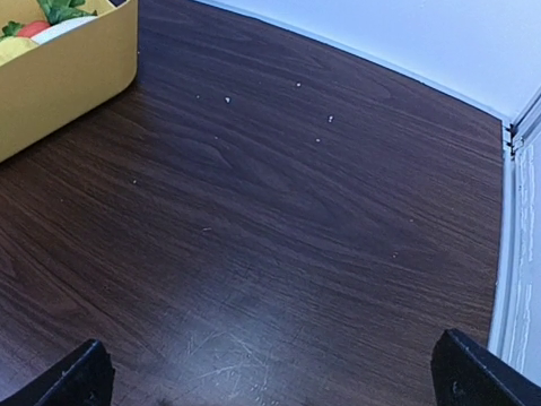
Laterally, the yellow basket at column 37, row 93 lies away from the gripper tips by 0.200 m left.
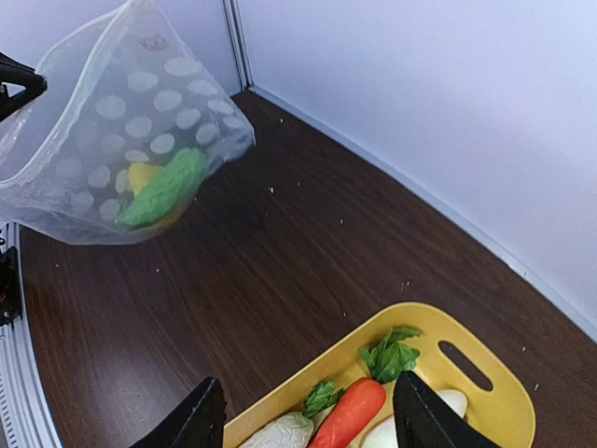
Laterally, the red toy vegetable lies away from the gripper tips by 0.060 m right.
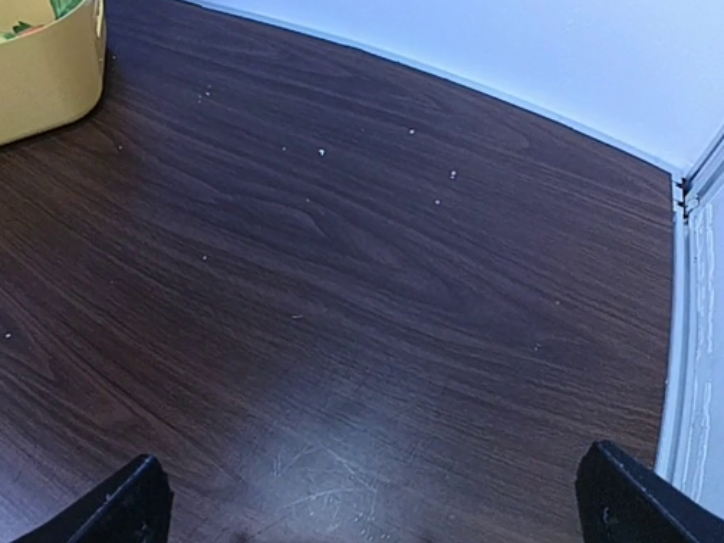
Laterally, the yellow basket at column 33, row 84 lies away from the gripper tips by 0.288 m left.
